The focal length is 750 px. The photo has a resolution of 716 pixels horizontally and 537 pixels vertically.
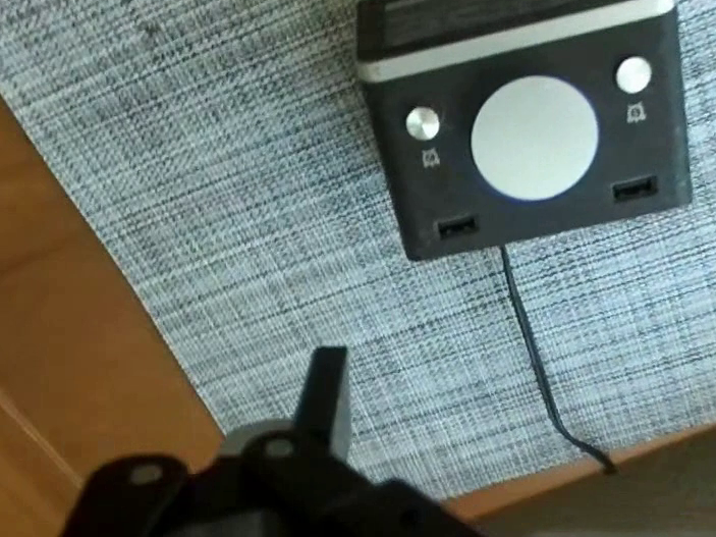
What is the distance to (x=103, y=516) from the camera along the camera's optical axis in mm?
100

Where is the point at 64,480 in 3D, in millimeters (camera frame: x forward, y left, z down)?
(400, 152, 110)

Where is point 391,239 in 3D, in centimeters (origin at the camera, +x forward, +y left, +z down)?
(31.3, -1.4, -1.2)

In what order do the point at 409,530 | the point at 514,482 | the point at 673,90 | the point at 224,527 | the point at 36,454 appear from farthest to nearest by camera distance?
the point at 36,454 → the point at 514,482 → the point at 673,90 → the point at 224,527 → the point at 409,530

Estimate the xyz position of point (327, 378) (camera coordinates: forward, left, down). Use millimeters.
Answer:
(141, 6, 21)

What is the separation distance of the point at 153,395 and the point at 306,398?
25.7 cm

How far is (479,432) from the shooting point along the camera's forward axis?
0.349 meters

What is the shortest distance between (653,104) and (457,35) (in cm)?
5.4

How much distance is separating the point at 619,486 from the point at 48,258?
1.014ft

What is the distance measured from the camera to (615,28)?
185 mm

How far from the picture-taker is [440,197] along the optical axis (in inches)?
8.40

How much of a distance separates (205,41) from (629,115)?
16.6 centimetres

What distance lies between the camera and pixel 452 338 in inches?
12.97

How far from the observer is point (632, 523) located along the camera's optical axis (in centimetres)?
39.0

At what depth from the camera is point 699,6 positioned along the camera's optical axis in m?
0.262

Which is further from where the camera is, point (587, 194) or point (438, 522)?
point (587, 194)

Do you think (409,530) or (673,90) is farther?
(673,90)

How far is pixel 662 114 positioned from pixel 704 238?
0.127 m

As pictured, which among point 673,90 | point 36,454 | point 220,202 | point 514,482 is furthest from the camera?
point 36,454

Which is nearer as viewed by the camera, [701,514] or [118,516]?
[118,516]

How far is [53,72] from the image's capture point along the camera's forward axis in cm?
29.9

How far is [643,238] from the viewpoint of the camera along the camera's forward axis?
300mm

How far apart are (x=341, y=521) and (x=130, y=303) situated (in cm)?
27.5
